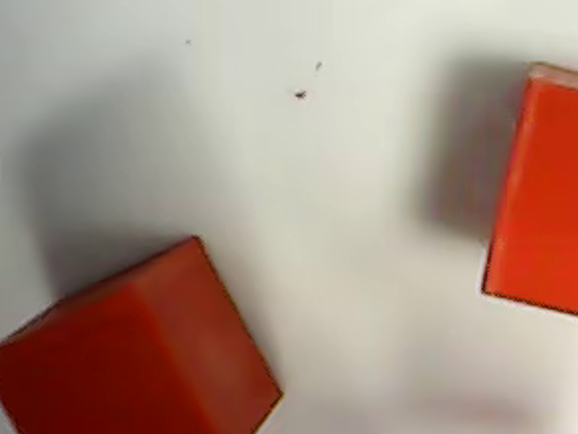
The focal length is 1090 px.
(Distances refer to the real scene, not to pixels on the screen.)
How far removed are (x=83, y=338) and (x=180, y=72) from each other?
0.031 meters

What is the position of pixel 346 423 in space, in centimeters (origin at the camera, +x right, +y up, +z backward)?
(0.6, -2.3, -11.8)

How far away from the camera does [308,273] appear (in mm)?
115

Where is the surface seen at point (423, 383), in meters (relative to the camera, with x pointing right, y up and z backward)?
(0.014, -0.018, -0.115)

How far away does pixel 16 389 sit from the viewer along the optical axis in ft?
0.340

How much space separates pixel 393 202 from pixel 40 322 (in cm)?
3.8

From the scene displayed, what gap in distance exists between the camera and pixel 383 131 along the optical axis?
11.1 centimetres

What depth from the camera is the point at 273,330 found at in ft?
0.385

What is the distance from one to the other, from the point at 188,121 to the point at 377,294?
1.08 inches

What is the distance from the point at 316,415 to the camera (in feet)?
0.388

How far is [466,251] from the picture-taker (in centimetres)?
11.1

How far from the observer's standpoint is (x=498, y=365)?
112 millimetres

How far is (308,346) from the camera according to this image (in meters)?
0.117

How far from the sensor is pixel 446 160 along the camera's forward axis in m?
0.110

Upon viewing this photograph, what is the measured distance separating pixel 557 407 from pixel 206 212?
0.043 metres

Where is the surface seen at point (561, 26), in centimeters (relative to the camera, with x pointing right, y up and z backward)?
(2.7, 1.9, -10.4)

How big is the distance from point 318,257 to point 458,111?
2.1 centimetres

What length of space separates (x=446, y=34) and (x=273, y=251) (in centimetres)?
2.9
